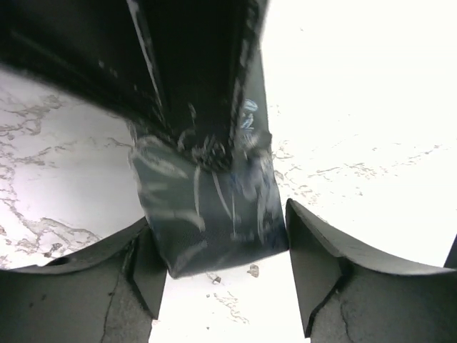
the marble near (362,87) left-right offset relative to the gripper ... 6.9 cm right
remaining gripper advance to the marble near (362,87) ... 4.4 cm
